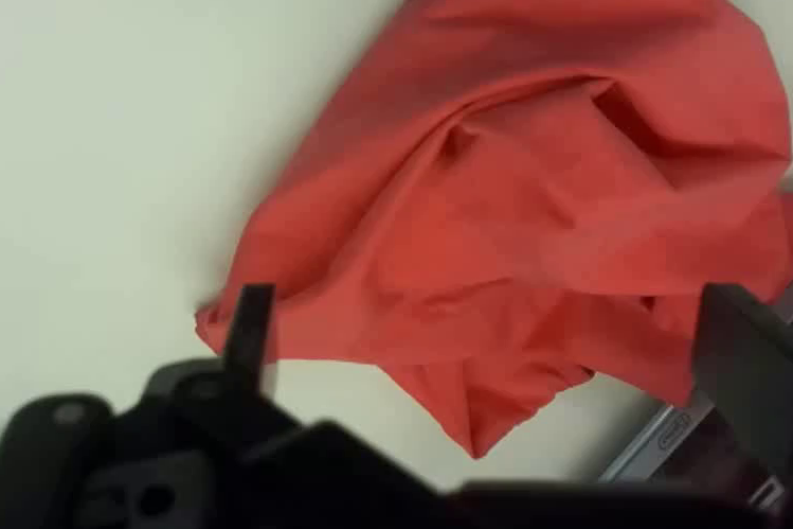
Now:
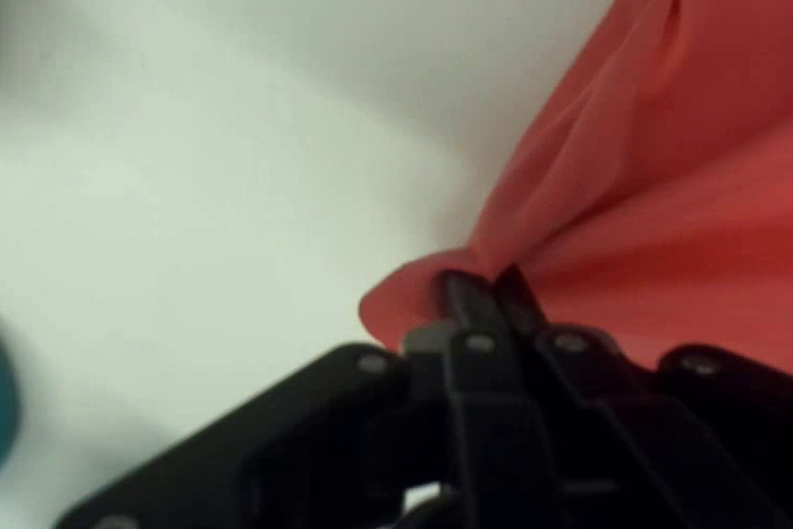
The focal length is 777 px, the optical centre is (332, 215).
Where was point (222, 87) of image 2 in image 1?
out of view
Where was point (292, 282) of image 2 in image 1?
[81, 312]
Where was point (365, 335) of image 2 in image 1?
[146, 344]
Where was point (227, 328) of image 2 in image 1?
[35, 350]
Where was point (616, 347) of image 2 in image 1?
on the gripper
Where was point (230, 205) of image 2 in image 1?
[17, 260]
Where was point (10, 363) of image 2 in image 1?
out of view
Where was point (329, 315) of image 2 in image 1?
[116, 332]
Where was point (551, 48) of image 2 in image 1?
[256, 119]
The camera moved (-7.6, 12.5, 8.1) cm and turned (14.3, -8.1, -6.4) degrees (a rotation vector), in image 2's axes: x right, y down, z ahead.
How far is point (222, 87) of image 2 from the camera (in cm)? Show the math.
In image 1: out of view, so can't triangulate
Depth by eye ≈ 35.8 cm
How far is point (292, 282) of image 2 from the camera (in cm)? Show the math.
In image 1: (81, 312)
Lens distortion: small
Corrected for the turn = (81, 312) rotated by (-14.3, 8.1, 6.4) degrees = (167, 488)
Shift in y = 488 - 282 = 206 px
Pixels from centre = 488 - 215 = 273 px
Depth = (focal length · move down - pixels from centre · move ahead) / shift = (777 · 12.5 - 273 · 8.1) / 206 = (9712.5 - 2211.3) / 206 = 7501.2 / 206 = 36.4 cm
